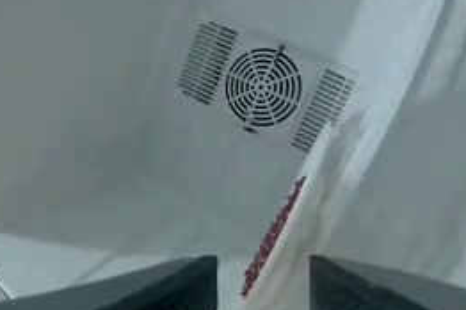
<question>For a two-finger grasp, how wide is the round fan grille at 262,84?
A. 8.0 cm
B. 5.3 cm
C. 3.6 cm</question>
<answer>A. 8.0 cm</answer>
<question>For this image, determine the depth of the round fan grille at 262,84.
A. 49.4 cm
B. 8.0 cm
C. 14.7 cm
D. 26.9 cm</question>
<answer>D. 26.9 cm</answer>
